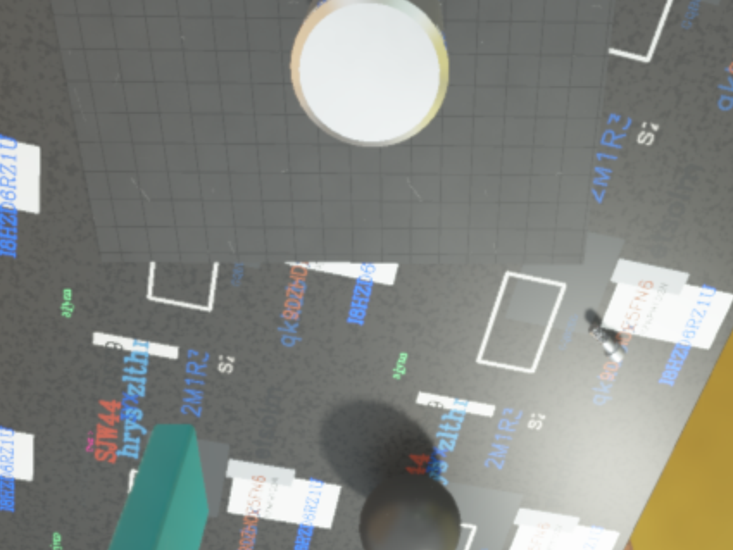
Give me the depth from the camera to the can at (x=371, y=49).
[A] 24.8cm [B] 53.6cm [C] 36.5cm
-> C
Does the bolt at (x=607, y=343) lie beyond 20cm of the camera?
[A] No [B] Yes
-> B
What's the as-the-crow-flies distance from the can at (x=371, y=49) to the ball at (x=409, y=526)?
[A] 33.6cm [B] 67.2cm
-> A
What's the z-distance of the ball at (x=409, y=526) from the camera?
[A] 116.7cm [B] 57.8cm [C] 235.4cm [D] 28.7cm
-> B
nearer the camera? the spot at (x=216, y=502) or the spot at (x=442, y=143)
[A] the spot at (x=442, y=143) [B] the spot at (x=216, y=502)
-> A
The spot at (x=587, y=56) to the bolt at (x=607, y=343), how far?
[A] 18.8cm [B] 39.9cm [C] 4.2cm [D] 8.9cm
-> A
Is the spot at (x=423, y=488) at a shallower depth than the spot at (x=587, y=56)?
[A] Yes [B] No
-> B
